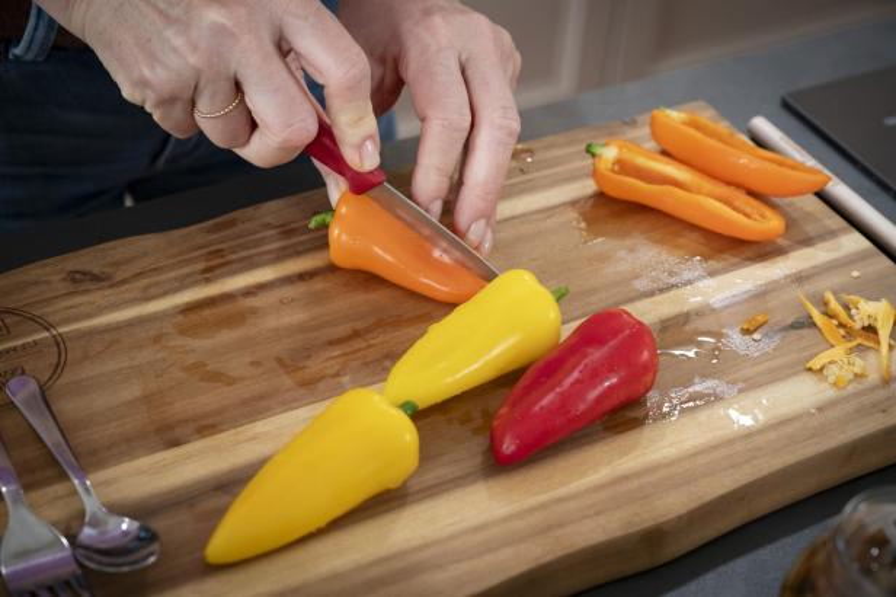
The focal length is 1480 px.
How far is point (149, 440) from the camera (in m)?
0.533
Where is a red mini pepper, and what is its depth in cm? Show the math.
Pixel: (576, 385)
Opposite edges: (492, 450), (649, 328)
Apparent span = sqrt((649 - 492)^2 + (450 - 328)^2) = 199 px
Physical span ≈ 7.2 cm
Depth = focal length * physical span / apparent span = 1480 * 7.2 / 199 = 53.5 cm
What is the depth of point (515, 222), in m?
0.630
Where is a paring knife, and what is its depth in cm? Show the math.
Pixel: (397, 204)
Opposite edges: (313, 140), (493, 278)
Apparent span = sqrt((493 - 313)^2 + (278 - 140)^2) = 227 px
Physical span ≈ 8.9 cm
Depth = focal length * physical span / apparent span = 1480 * 8.9 / 227 = 58.0 cm
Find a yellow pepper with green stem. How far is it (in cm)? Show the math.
Pixel: (319, 476)
Opposite edges: (205, 559), (406, 414)
Apparent span = sqrt((406 - 205)^2 + (559 - 414)^2) = 248 px
Physical span ≈ 8.4 cm
Depth = focal length * physical span / apparent span = 1480 * 8.4 / 248 = 50.1 cm
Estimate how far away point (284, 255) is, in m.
0.611
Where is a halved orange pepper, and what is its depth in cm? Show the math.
Pixel: (681, 191)
Opposite edges: (586, 149), (783, 232)
Apparent span = sqrt((783 - 586)^2 + (232 - 149)^2) = 214 px
Physical span ≈ 9.0 cm
Depth = focal length * physical span / apparent span = 1480 * 9.0 / 214 = 62.2 cm
